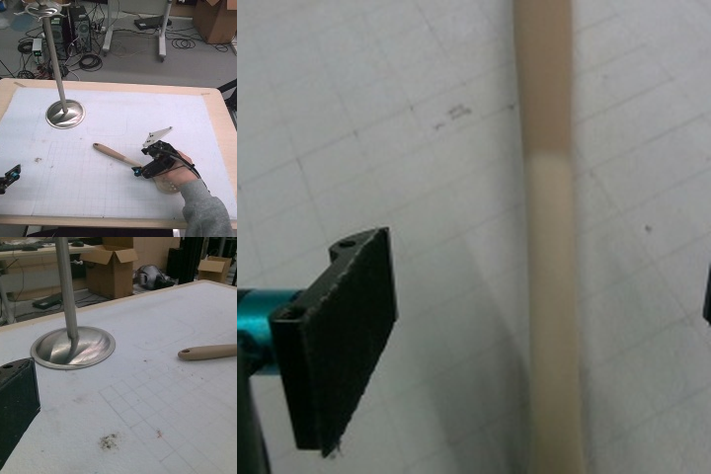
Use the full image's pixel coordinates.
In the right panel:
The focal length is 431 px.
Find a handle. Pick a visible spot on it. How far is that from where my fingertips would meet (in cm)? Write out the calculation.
Where the fingertips would meet: at (539, 261), depth ≈ 11.2 cm
Handle: at (552, 198), depth ≈ 14.9 cm
Ahead = object depth - fingertip depth = 14.9 - 11.2 = 3.7 cm
Right of the fingertips ≈ 0.7 cm
Down from the fingertips ≈ -2.0 cm
Straight-line distance = √(ahead² + right² + down²) = √(3.7² + 0.7² + (-2.0)²) = 4.3 cm
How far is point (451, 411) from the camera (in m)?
0.128
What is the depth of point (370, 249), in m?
0.088
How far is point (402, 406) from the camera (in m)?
0.130
